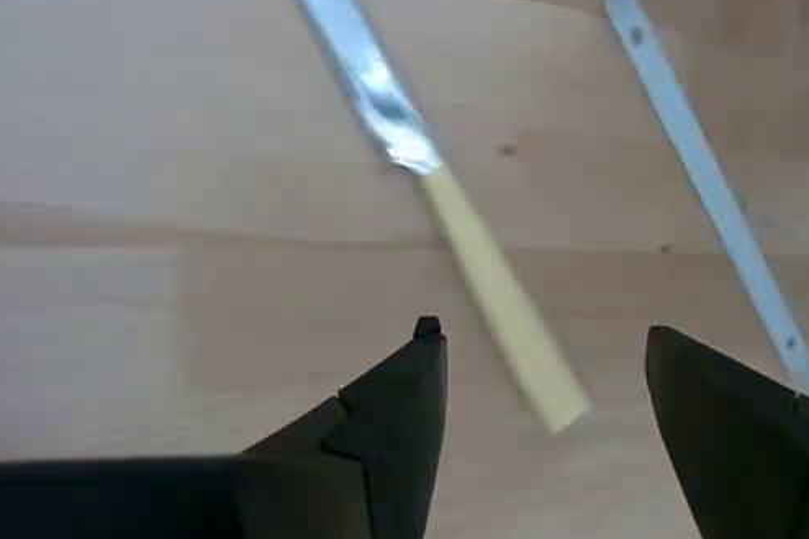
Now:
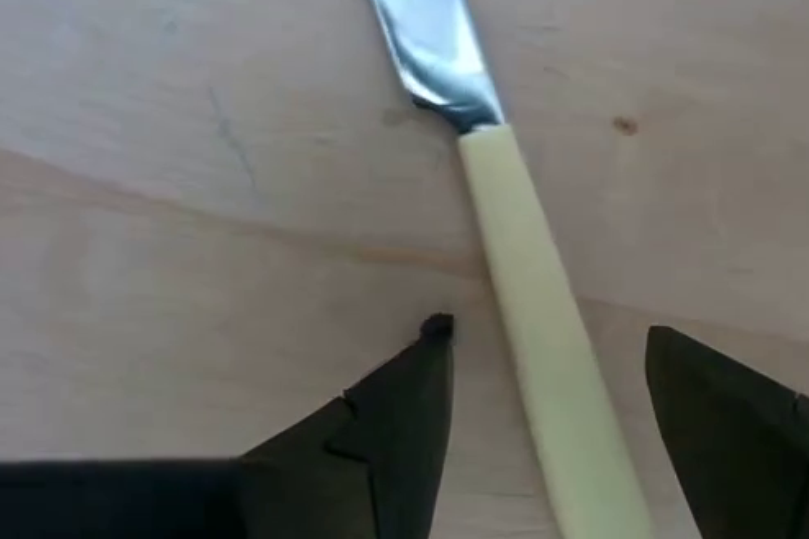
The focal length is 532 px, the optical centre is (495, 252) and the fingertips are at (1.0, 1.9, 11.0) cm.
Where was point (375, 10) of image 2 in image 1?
[361, 114]
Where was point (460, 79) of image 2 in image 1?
[415, 146]
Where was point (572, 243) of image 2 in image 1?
[497, 219]
